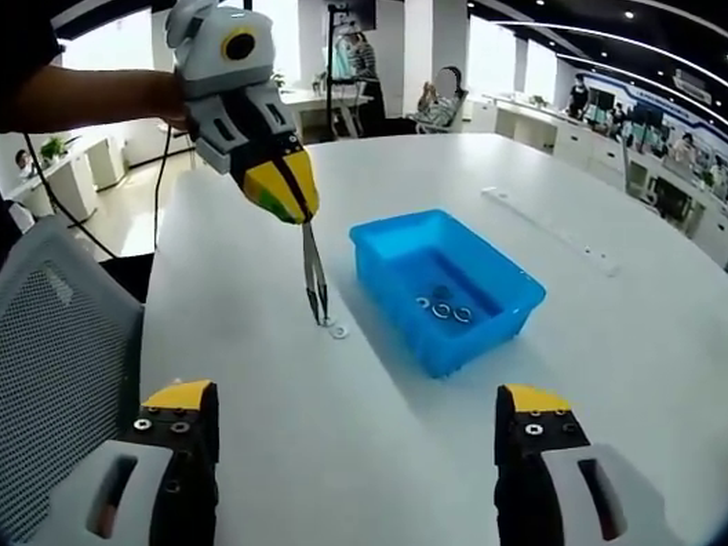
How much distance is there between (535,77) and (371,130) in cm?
446.2

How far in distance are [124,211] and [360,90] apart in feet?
7.99

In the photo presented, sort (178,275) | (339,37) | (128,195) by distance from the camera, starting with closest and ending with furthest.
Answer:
(178,275) < (339,37) < (128,195)

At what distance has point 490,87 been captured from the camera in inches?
154.48

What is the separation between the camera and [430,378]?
218mm

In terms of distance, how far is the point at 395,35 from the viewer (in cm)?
323.0

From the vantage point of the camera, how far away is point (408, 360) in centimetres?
23.1

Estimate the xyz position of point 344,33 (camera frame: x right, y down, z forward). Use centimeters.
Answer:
(-12.8, -157.8, 144.7)

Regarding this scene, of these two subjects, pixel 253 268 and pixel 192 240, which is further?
pixel 192 240

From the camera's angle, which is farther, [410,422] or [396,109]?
[396,109]

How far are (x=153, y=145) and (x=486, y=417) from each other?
15.150ft

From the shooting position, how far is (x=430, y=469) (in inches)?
6.24

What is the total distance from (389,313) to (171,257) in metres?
0.30

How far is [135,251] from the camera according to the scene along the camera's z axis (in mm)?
1544

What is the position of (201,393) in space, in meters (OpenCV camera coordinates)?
(-0.085, 0.065, 0.127)

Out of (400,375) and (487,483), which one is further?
(400,375)

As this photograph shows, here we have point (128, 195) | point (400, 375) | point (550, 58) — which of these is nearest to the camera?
point (400, 375)

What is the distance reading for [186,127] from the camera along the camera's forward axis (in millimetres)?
176

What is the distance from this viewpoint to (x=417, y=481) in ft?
0.50

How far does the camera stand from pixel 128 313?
240 mm

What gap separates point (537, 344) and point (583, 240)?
28.1 cm

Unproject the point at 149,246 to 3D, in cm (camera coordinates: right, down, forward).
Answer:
(-146.3, -16.3, 159.4)

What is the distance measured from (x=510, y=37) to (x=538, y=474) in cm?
604.0
